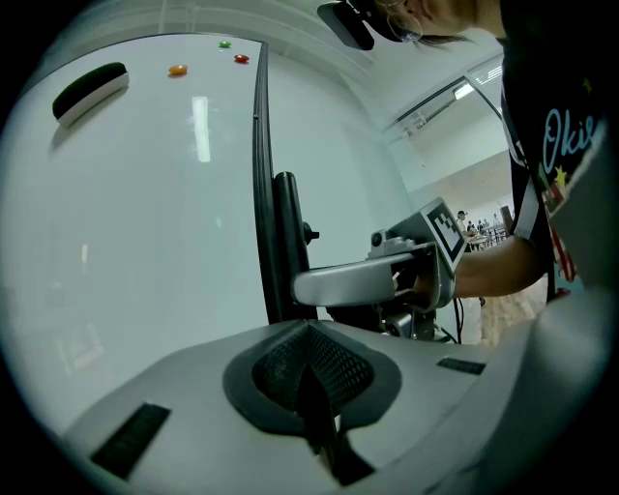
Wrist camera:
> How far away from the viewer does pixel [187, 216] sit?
About 0.353 m
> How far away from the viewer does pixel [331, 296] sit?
About 0.104 m
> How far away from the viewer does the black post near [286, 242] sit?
About 0.125 m
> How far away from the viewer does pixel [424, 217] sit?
About 0.137 m
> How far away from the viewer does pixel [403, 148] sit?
About 1.020 m
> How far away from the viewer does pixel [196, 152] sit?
About 0.393 m
